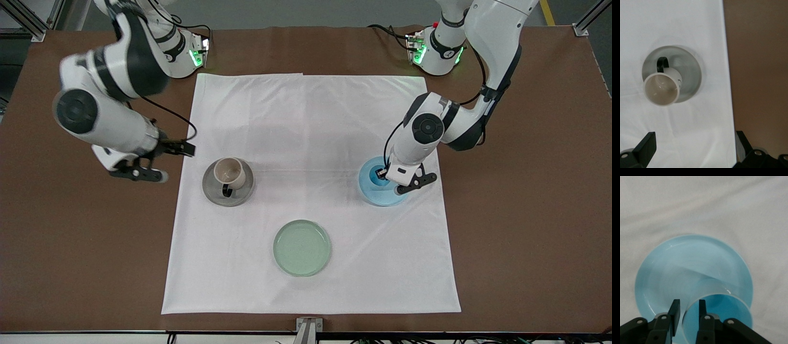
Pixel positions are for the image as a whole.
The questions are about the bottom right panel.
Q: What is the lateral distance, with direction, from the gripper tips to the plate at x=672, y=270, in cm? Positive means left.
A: +3.0
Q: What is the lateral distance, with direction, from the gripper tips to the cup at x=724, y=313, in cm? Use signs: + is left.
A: -5.1
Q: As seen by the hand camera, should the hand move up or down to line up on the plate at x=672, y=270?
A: up
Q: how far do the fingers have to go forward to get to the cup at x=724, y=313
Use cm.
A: 3.6
